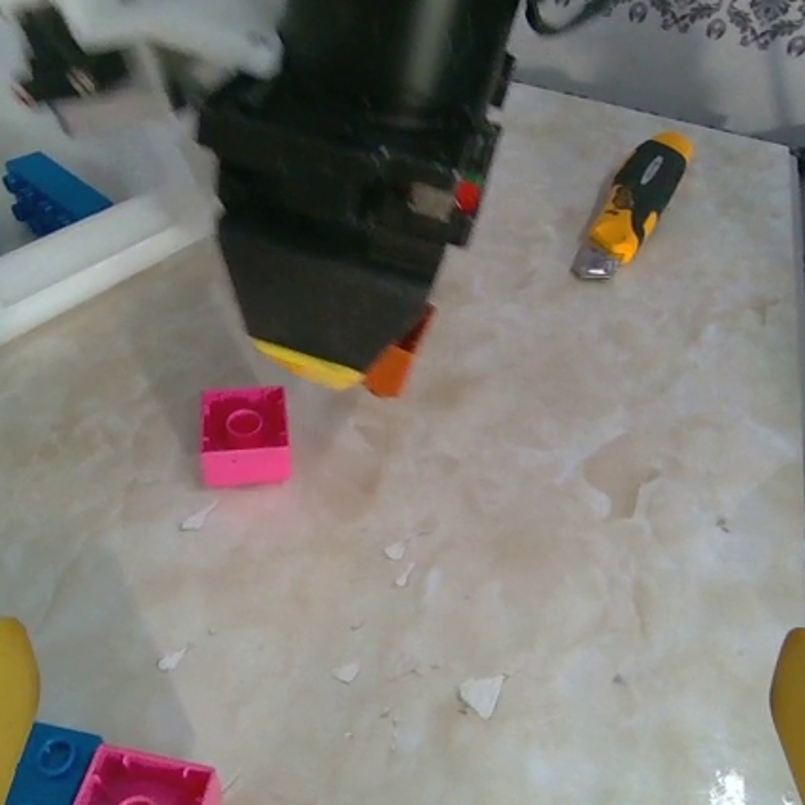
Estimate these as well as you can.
When painting this scene from back to front, would the yellow utility knife located at (633,201) be painted before the blue lego located at (48,783)? yes
When rendering a z-buffer whose values increase with distance from the camera, which has the larger value, the blue lego located at (48,783) or the yellow utility knife located at (633,201)? the yellow utility knife
In a horizontally flipped copy of this photo, which side would the blue lego located at (48,783) be on compared with the yellow utility knife located at (633,201), right or left? right
To move the white tray located at (51,282) away from the middle of the image, do I slide it left or right? left
Panning a tight window horizontally from the blue lego located at (48,783) toward the yellow utility knife located at (633,201): is that a pan to the right or left? right
